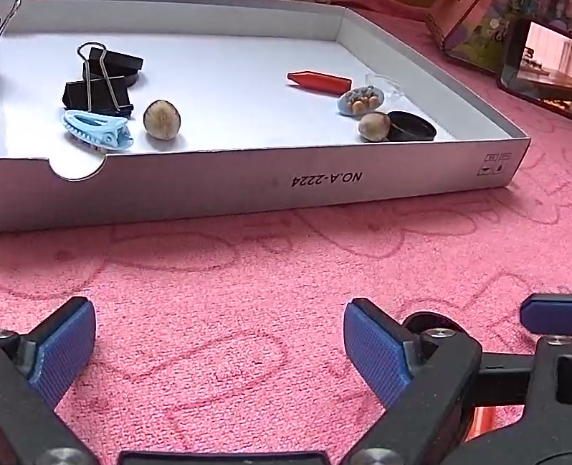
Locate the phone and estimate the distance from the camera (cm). (571, 77), 47.2 cm
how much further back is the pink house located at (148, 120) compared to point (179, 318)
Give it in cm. can't see any pink house
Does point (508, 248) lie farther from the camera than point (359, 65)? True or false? false
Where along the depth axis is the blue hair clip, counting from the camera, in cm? 23.1
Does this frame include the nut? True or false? true
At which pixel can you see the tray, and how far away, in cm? (249, 185), 22.0 cm
